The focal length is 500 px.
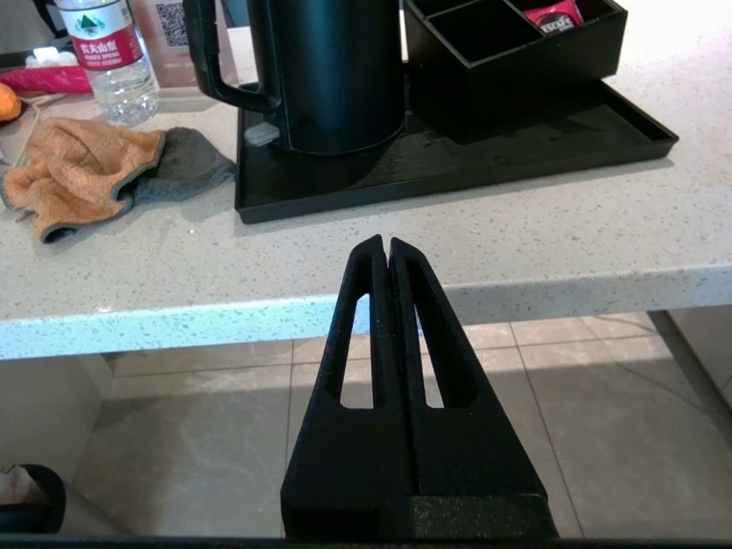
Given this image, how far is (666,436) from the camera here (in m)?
1.185

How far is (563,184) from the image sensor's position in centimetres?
40.8

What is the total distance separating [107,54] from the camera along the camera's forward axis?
0.497 metres

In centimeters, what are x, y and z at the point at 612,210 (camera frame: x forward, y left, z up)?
(38.1, -18.6, 4.8)

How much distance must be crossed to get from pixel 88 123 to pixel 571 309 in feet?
1.408

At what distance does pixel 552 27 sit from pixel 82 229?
0.476m

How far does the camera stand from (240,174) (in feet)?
1.390

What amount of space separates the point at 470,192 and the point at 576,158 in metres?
0.091

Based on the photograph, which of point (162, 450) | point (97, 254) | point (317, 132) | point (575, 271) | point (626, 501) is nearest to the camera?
point (575, 271)

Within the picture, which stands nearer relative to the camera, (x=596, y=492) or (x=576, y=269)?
(x=576, y=269)

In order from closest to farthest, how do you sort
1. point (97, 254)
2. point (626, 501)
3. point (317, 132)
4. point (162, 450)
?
point (97, 254)
point (317, 132)
point (626, 501)
point (162, 450)

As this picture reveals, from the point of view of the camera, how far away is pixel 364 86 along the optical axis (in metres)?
0.421

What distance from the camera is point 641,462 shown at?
1150 mm

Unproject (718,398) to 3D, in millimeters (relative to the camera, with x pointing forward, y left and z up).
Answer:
(1241, -868, -306)

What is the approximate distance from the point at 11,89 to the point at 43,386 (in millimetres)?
821

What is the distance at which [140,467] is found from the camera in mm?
1220

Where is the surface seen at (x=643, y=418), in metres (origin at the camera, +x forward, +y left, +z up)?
(1.220, -0.674, -0.352)

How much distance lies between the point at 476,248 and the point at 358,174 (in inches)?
5.20

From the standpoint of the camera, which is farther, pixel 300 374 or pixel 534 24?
pixel 300 374

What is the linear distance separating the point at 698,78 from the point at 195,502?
1.234 m

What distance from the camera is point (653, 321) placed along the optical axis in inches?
55.29

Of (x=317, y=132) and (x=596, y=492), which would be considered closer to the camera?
(x=317, y=132)

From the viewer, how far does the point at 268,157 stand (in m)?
0.463
